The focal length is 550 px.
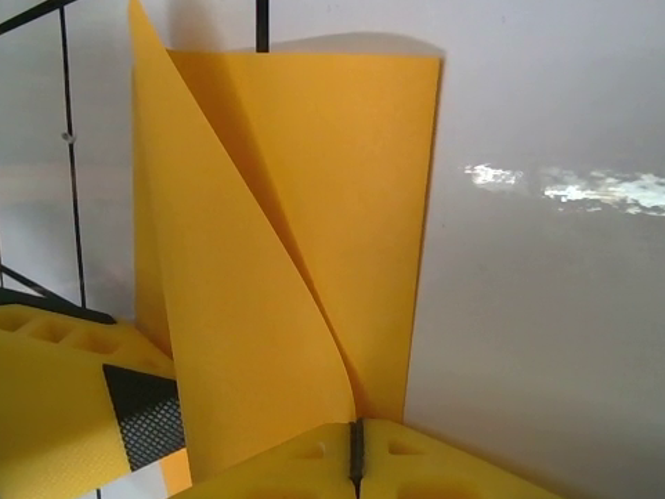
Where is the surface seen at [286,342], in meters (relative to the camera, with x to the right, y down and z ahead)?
(-0.008, 0.017, 0.100)

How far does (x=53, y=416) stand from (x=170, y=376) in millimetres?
30

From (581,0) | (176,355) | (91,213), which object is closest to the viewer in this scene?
(581,0)

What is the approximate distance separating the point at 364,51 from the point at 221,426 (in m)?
0.077

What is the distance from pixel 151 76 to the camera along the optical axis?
11.0 centimetres

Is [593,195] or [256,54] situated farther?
[256,54]

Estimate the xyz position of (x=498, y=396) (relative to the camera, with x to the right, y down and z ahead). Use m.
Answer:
(0.023, 0.021, 0.076)

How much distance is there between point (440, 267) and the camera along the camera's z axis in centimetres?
8.1

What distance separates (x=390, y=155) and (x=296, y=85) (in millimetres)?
23

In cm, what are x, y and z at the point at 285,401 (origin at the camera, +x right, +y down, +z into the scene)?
(-0.9, 2.8, 10.2)

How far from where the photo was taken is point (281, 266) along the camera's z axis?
0.098m

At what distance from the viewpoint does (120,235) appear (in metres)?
0.157

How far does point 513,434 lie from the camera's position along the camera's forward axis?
0.075 m

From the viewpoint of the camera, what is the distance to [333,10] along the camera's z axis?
0.089 meters

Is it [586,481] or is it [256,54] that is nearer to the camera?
[586,481]

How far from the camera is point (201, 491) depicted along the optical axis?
0.225 ft

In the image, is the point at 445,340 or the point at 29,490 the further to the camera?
the point at 29,490

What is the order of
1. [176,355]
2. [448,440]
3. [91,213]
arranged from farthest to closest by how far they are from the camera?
[91,213], [176,355], [448,440]

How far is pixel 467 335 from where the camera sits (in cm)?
7.9

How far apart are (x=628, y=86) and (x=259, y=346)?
74 mm

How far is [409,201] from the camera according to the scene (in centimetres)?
8.3

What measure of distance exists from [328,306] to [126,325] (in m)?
0.078

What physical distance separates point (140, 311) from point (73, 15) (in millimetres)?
90
